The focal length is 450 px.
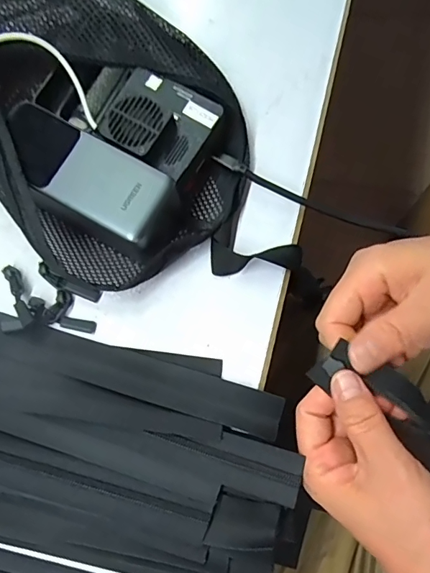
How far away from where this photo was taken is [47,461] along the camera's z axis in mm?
277

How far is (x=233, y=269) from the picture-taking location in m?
0.33

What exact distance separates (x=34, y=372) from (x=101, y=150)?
0.16m

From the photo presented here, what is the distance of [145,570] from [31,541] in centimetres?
7.4

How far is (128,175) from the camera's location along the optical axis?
1.009 ft

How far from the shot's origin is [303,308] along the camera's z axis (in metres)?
0.46

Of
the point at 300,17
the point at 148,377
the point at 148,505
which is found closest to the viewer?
the point at 148,505

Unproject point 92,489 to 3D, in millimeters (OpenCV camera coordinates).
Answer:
(-78, 130, 271)

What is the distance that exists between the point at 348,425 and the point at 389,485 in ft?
0.12

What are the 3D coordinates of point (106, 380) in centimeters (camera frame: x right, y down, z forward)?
(-7.4, 6.5, 29.9)

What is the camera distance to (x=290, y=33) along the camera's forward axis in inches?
16.60

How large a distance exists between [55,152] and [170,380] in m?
0.17

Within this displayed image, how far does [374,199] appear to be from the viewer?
4.291 ft

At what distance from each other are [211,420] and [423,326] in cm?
14.0

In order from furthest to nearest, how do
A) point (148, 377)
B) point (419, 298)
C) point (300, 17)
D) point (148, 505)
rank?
point (300, 17) > point (148, 377) > point (148, 505) > point (419, 298)

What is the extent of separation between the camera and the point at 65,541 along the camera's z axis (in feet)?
0.86

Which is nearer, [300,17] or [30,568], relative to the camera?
[30,568]

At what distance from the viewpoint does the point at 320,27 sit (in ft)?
1.37

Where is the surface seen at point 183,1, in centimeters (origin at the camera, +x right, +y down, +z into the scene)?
(-2.9, -24.7, 42.8)

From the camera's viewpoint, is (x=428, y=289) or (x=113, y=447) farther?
(x=113, y=447)

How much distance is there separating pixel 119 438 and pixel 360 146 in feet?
5.71

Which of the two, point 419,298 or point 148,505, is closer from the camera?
point 419,298

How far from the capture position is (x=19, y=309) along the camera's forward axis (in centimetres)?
31.6
